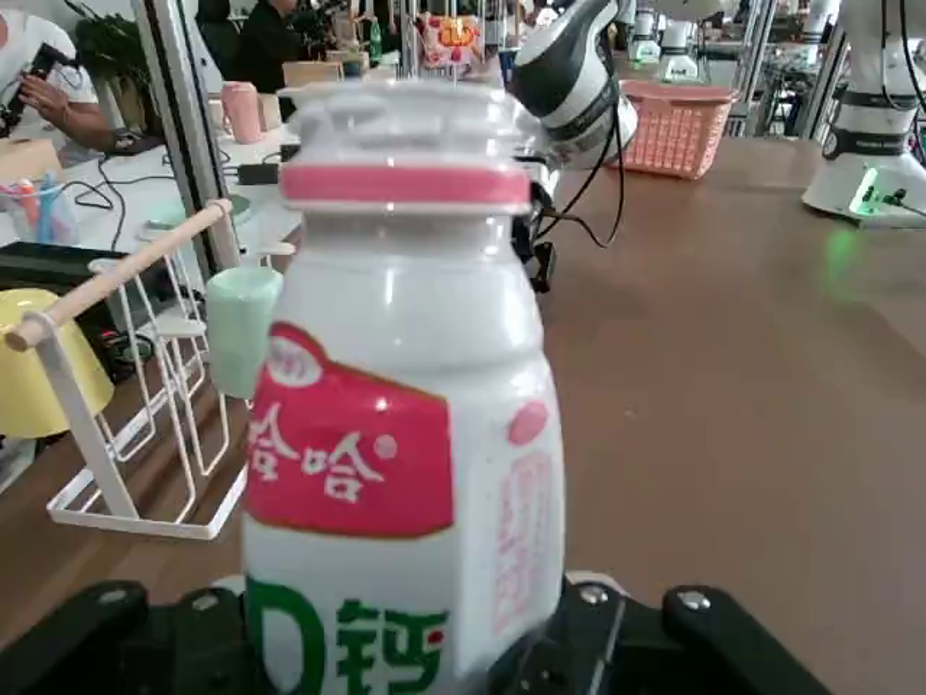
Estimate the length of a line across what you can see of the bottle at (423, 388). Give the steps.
Physical size ≈ 4.6 cm
Edge pixels: (258, 388), (553, 388)
Apparent size = 553 − 258 = 295 px
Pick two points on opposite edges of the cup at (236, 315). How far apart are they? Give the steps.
Physical size ≈ 9.8 cm
Edge pixels: (218, 390), (249, 266)
Apparent size = √((249 − 218)² + (390 − 266)²) = 128 px
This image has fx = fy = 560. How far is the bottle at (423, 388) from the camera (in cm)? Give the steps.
Depth = focal length × physical size / apparent size = 560 × 4.6 / 295 = 8.7 cm
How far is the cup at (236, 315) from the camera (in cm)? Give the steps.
Depth = focal length × physical size / apparent size = 560 × 9.8 / 128 = 42.9 cm
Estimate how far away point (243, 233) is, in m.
0.944
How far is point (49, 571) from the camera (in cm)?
38.9
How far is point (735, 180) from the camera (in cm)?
124.4
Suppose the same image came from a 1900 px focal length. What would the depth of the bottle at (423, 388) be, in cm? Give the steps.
Depth = focal length × physical size / apparent size = 1900 × 4.6 / 295 = 29.6 cm
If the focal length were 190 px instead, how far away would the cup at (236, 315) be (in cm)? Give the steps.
Depth = focal length × physical size / apparent size = 190 × 9.8 / 128 = 14.5 cm
